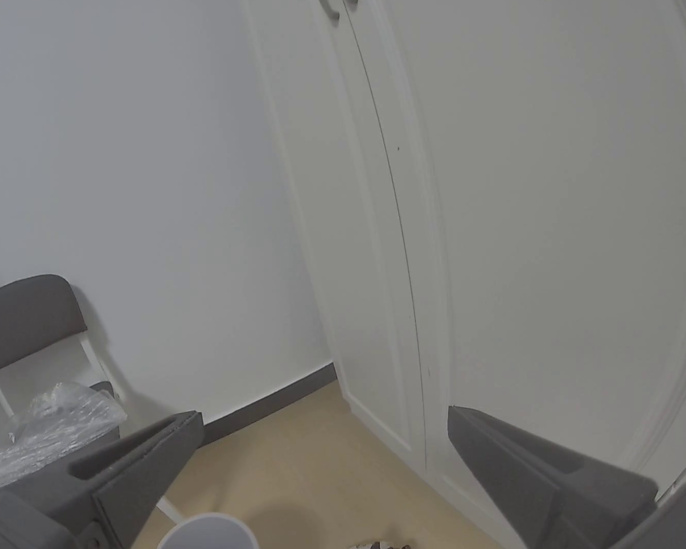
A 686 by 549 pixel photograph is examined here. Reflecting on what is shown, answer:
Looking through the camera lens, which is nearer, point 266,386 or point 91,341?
point 91,341

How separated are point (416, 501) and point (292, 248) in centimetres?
86.5

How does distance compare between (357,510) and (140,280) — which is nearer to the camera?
(357,510)

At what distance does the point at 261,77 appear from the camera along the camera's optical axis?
55.3 centimetres

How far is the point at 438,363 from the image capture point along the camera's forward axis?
15.49 inches

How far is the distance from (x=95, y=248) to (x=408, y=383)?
90.6cm

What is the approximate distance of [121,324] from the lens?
64.7 cm

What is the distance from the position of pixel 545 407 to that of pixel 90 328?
1070 mm

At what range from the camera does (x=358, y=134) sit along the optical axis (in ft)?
1.20

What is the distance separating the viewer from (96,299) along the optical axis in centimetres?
59.7

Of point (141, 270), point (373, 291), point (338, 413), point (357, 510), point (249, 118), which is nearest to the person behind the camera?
point (373, 291)

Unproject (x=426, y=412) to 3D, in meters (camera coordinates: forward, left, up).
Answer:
(0.462, -0.164, -0.261)

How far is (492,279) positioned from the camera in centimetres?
27.4

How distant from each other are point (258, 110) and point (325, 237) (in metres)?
0.57

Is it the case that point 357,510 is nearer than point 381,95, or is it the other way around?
point 381,95

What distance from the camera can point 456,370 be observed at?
365 mm

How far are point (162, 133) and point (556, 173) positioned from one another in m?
0.92

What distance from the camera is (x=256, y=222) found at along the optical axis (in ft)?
2.77

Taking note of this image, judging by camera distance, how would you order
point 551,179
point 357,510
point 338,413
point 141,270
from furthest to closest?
point 338,413
point 141,270
point 357,510
point 551,179

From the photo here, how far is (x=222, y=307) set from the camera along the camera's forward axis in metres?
0.82

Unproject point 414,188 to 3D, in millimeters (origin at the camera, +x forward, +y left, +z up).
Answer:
(321, -91, 107)

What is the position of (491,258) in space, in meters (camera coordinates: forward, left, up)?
(0.266, -0.160, 0.018)

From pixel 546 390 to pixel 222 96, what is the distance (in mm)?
1052
